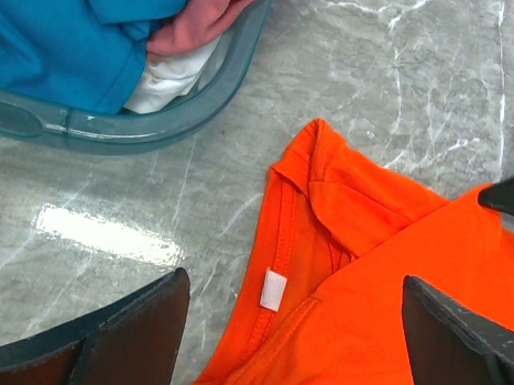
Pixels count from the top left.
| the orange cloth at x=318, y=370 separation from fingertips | 0.175 m |
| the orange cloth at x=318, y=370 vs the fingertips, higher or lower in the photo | lower |
